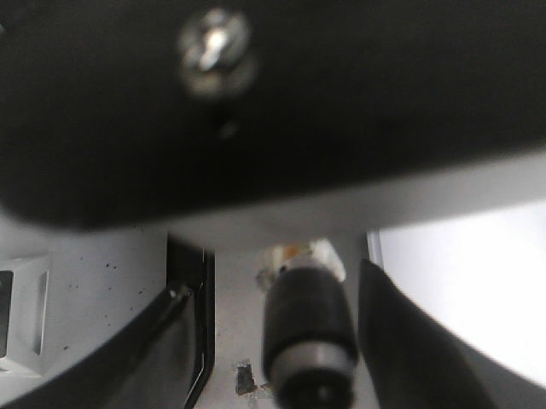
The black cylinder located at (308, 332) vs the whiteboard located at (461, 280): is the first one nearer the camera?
yes
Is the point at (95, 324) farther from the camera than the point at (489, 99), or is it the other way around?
I'd go with the point at (95, 324).
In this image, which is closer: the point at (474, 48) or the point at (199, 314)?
The point at (474, 48) is closer to the camera.
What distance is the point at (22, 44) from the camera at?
It's 17.9 centimetres away.
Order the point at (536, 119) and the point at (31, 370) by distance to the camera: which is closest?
The point at (536, 119) is closer.
